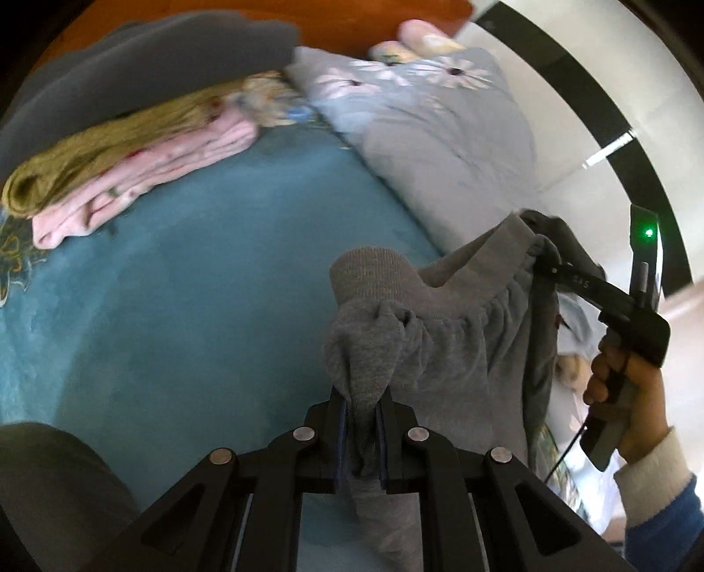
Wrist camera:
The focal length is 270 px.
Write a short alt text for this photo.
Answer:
Grippers holding a grey garment over a teal bed
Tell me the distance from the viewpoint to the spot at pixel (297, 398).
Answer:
About 22.6 centimeters.
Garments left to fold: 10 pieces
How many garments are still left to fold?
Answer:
10 pieces
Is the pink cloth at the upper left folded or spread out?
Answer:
The pink cloth is folded.
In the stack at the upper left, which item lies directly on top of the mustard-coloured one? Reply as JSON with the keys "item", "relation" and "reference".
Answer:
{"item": "dark grey folded cloth", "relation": "on top of", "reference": "mustard-coloured folded cloth"}
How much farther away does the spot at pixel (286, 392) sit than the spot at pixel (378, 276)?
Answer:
Depth difference is 7.6 centimeters.
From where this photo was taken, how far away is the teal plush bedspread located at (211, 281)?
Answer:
Roughly 22.7 centimeters.
